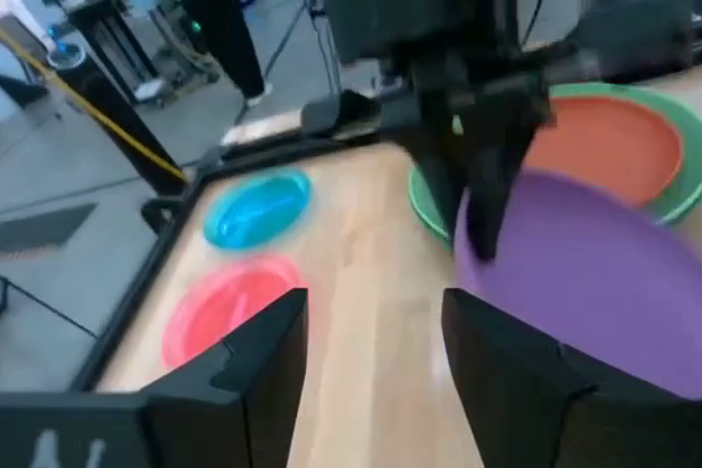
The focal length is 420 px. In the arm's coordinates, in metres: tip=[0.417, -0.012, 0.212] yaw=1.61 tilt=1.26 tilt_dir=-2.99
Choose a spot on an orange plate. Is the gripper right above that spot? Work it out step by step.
Orange plate: at (612, 145)
Going straight down, the gripper lands: below the image
Offset right in the image ≈ 0.193 m
Offset up in the image ≈ 0.277 m
Image right, in the arm's axes = (cos(yaw), sin(yaw)) = (cos(1.61), sin(1.61)) = (-0.039, 0.999)
Image up, in the arm's axes = (-sin(yaw), cos(yaw)) = (-0.999, -0.039)
Move = offset right × image right + offset up × image up = 0.193 × (-0.039, 0.999) + 0.277 × (-0.999, -0.039) = (-0.284, 0.182) m
Goal = tip + move = (0.417, -0.012) + (-0.284, 0.182) = (0.133, 0.170) m
Length of the move = √((-0.284)² + 0.182²) = 0.337 m
Lined up (within 0.02 m)? 0.337 ≥ 0.02, so no
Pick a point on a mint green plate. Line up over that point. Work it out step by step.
Mint green plate: at (670, 207)
Going straight down, the gripper lands: below the image
Offset right in the image ≈ 0.188 m
Offset up in the image ≈ 0.181 m
Image right, in the arm's axes = (cos(yaw), sin(yaw)) = (cos(1.61), sin(1.61)) = (-0.039, 0.999)
Image up, in the arm's axes = (-sin(yaw), cos(yaw)) = (-0.999, -0.039)
Move = offset right × image right + offset up × image up = 0.188 × (-0.039, 0.999) + 0.181 × (-0.999, -0.039) = (-0.188, 0.181) m
Goal = tip + move = (0.417, -0.012) + (-0.188, 0.181) = (0.229, 0.169) m
Length of the move = √((-0.188)² + 0.181²) = 0.261 m
Lined up before the move (within 0.02 m)? 0.261 ≥ 0.02, so no
